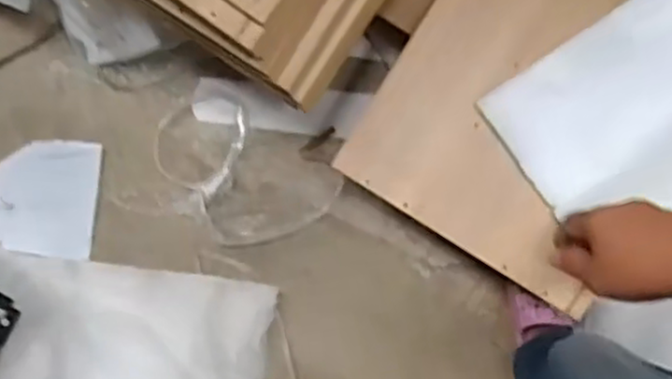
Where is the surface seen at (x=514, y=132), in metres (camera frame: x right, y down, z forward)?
(0.246, -0.077, 1.053)

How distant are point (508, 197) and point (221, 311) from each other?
496mm

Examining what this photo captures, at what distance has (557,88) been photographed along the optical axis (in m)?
1.042

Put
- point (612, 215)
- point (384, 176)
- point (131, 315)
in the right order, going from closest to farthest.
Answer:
1. point (612, 215)
2. point (384, 176)
3. point (131, 315)

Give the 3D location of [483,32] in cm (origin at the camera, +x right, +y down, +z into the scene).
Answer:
(19.8, -21.3, 103.8)

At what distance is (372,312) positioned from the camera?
1210 mm

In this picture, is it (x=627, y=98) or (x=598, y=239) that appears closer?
(x=598, y=239)

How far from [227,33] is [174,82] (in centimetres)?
45.3

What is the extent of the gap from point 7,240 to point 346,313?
0.614 metres

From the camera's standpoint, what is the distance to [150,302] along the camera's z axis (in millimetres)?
1170

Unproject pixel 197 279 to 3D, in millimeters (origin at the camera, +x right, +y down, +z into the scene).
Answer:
(-237, 153, 1190)

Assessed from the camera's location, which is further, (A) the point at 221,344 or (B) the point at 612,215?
(A) the point at 221,344

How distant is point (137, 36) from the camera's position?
3.816 ft

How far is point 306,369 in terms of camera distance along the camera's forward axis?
3.946 ft

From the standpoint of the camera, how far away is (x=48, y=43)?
1.217 m

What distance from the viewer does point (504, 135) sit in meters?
1.054

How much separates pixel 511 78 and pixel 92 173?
703 mm

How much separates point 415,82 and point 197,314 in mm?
515

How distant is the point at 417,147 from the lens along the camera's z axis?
102.6 cm

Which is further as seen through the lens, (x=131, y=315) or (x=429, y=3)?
(x=131, y=315)

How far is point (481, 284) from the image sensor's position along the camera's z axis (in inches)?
46.80

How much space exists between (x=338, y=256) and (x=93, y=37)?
0.555m

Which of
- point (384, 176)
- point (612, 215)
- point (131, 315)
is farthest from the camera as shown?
point (131, 315)
